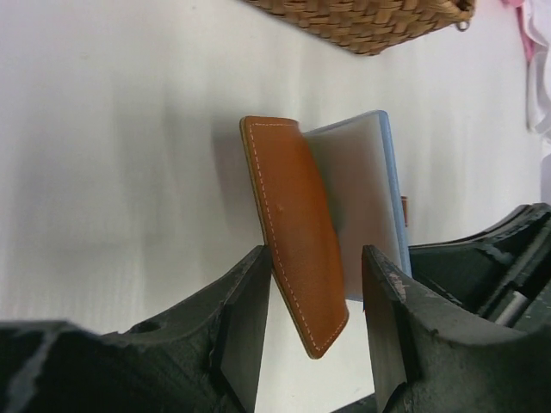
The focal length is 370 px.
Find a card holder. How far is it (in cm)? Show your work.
Position in the image: (291, 197)
Opposite edges: (270, 118), (328, 347)
Size in the image = √((328 - 270)² + (347 - 118)²) = 236 px
Actual size ≈ 10.1 cm
Depth = focal length · actual size / size in the image = 370 · 10.1 / 236 = 15.8 cm
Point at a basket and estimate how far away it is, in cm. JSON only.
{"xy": [367, 26], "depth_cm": 22.3}
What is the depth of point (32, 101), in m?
0.134
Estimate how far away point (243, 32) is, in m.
0.199
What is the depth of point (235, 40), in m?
0.195
